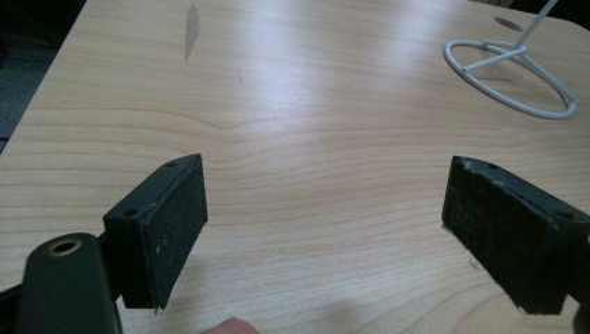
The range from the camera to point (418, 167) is 7.3 inches.
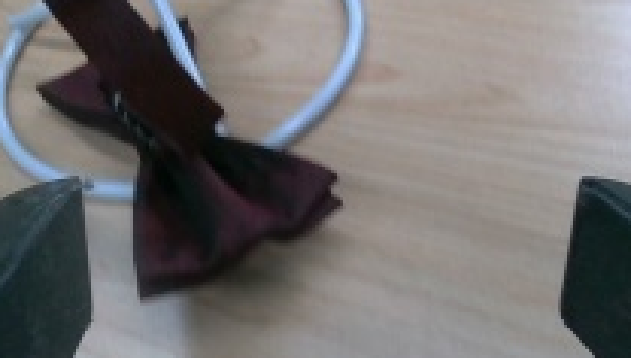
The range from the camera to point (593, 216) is 3.6 inches.
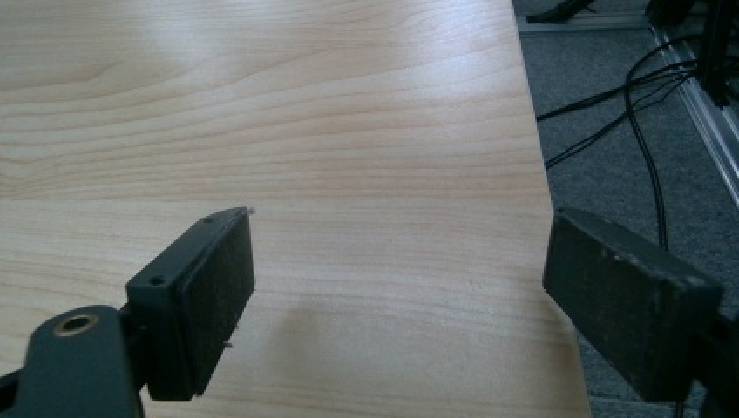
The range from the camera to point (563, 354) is 3.9 inches.
